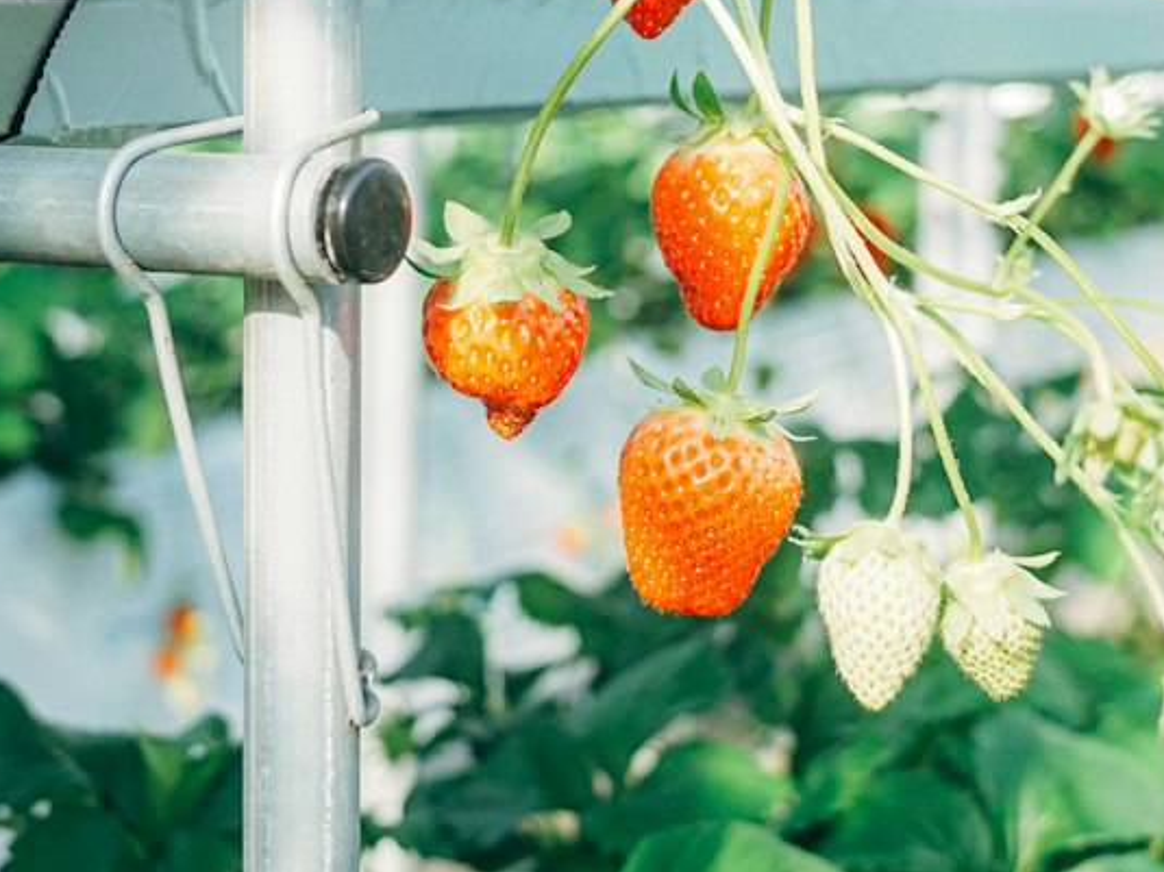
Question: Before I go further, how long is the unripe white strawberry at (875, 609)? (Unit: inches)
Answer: 1.1 in

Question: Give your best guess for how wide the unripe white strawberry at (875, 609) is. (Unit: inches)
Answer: 0.7 in

